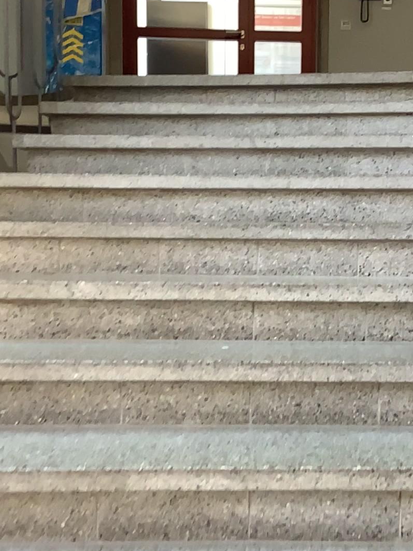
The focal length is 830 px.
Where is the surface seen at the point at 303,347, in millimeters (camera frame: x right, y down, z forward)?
(247, 182, 2080)

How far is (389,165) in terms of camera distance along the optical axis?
2.91 m

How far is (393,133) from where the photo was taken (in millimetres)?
3092

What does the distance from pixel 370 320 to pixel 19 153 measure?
160cm

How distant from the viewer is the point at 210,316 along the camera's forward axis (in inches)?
87.3

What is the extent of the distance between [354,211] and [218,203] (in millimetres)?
460

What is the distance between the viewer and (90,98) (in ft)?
11.8

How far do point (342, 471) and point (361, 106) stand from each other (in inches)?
79.1

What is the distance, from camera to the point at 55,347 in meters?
2.10

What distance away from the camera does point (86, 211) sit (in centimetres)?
287

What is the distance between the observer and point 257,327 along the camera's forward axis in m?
2.17

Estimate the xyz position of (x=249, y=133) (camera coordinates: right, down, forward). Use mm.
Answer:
(165, -541, 3164)

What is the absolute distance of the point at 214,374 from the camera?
6.46 feet

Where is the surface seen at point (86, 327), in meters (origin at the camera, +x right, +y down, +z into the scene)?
(-0.32, 0.14, 2.21)

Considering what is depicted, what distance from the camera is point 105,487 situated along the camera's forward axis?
165 centimetres
